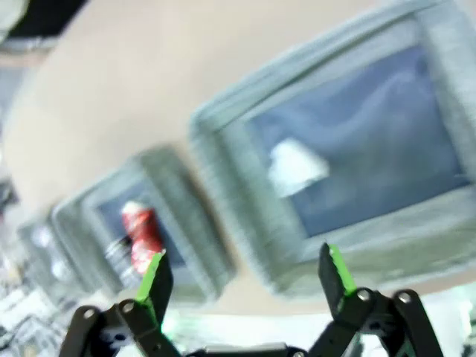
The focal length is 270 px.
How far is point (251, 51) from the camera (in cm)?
27.4
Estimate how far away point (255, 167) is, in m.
0.31
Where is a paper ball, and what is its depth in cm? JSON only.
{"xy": [297, 165], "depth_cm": 28.5}
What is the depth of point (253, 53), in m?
0.27
